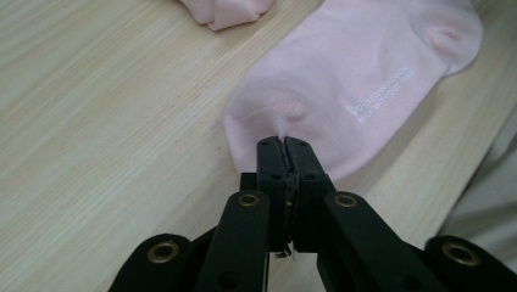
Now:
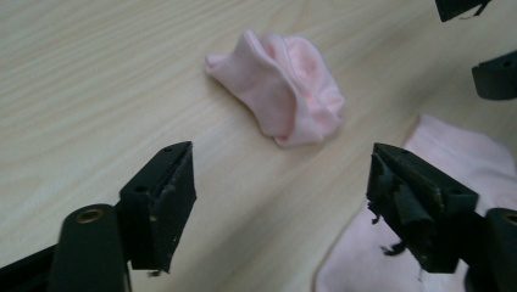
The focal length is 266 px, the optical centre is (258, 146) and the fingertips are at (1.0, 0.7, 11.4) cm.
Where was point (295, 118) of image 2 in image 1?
out of view
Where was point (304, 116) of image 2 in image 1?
out of view
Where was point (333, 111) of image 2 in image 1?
out of view
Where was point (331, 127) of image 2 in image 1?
[263, 4]
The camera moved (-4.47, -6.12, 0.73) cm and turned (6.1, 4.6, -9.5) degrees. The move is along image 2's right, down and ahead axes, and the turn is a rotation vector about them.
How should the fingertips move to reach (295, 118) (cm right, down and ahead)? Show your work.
In image 1: out of view, so can't triangulate
Estimated depth ≈ 14.9 cm
Right of the camera = (x - centre x) × depth / focal length = (295 - 258) × 14.9 / 266 = 2.1 cm
Down from the camera = (y - centre y) × depth / focal length = (118 - 146) × 14.9 / 266 = -1.6 cm
Offset = (right, down, depth) - fingertips = (2.1, -1.6, 14.9) - (1.0, 0.7, 11.4) = (1.1, -2.3, 3.5) cm
Between the fingers? no
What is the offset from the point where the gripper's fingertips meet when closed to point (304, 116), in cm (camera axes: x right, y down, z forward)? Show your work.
In image 1: out of view, so can't triangulate
Estimated depth ≈ 14.9 cm
Right of the camera = (x - centre x) × depth / focal length = (304 - 258) × 14.9 / 266 = 2.6 cm
Down from the camera = (y - centre y) × depth / focal length = (116 - 146) × 14.9 / 266 = -1.7 cm
Offset = (right, down, depth) - fingertips = (2.6, -1.7, 14.9) - (1.0, 0.7, 11.4) = (1.6, -2.4, 3.5) cm
Between the fingers? no
